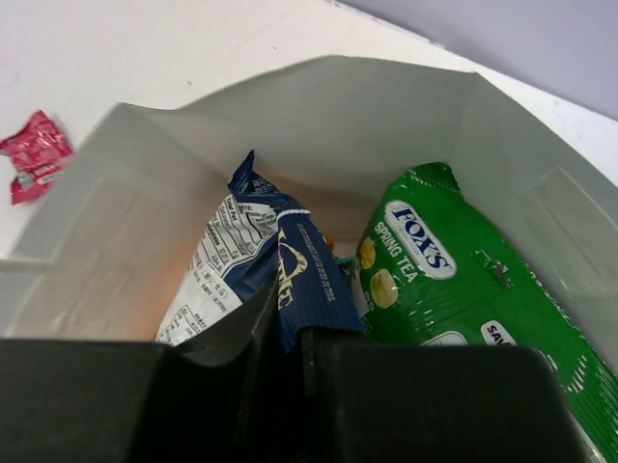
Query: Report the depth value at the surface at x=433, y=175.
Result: Somewhere near 160 millimetres.
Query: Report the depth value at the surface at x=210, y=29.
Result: Somewhere near 469 millimetres.
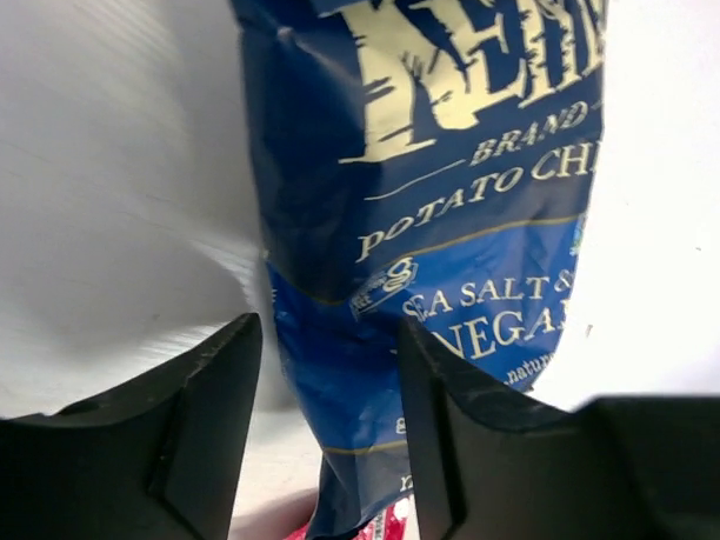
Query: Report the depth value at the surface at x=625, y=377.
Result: Somewhere near 371 millimetres.
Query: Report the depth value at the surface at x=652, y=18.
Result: Somewhere near 197 millimetres.
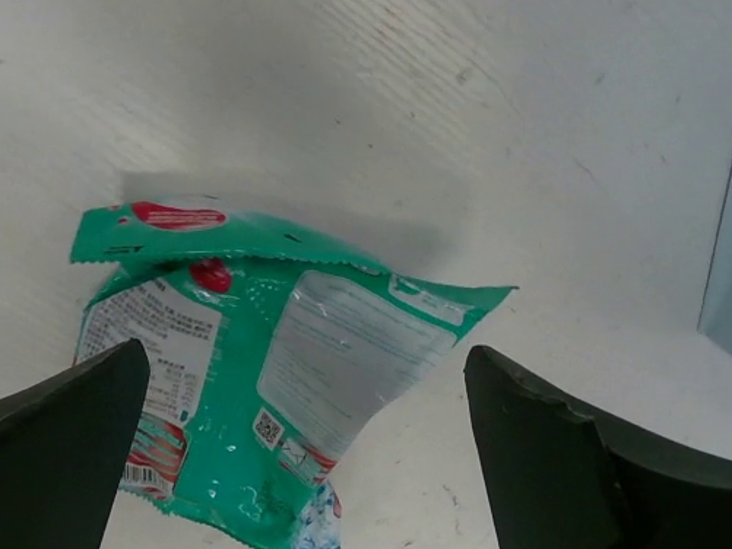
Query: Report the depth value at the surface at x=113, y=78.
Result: Somewhere near 183 millimetres.
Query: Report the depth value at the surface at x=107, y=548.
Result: Somewhere near 266 millimetres.
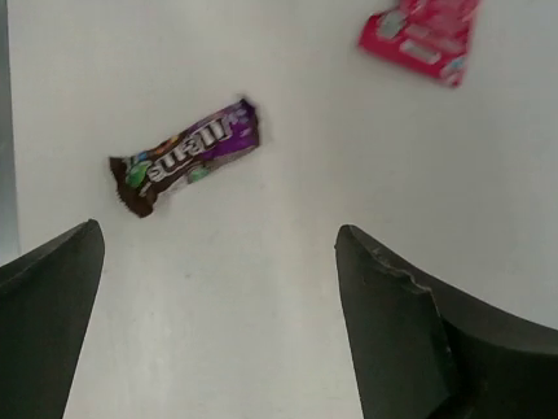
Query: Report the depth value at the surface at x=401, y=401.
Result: Somewhere near 96 millimetres.
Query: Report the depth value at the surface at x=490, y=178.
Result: Somewhere near 407 millimetres.
